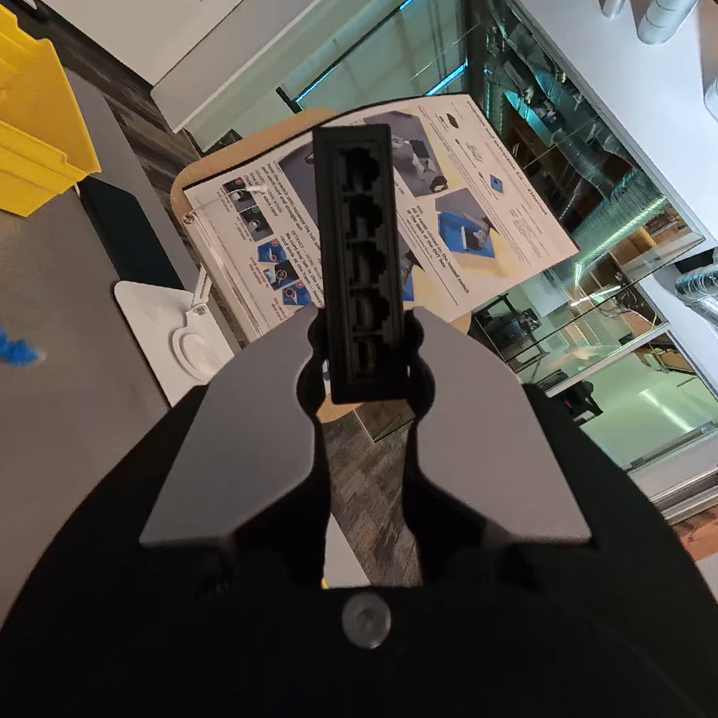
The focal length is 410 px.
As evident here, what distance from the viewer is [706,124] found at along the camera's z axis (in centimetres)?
218.6

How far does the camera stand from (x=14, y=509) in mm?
304

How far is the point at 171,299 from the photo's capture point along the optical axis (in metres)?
0.581

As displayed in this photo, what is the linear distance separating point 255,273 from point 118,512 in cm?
40.5

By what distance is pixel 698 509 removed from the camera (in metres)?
2.431

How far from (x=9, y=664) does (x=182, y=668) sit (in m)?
0.023

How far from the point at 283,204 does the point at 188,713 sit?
0.478 m

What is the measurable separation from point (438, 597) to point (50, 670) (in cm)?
4.8

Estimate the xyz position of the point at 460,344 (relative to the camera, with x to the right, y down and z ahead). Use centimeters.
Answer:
(2.7, -0.5, 10.7)

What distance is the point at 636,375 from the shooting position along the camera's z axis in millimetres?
4442

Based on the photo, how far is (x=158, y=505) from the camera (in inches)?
2.79

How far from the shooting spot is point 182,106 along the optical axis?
3.029 meters

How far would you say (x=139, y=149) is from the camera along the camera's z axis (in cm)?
245.9

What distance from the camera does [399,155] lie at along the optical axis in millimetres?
484

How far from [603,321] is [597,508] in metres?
5.640

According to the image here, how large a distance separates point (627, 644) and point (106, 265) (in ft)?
1.953

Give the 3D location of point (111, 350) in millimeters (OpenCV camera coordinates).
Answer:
(-264, -13, 449)

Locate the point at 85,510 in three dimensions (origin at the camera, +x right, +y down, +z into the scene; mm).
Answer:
(-45, 24, 71)
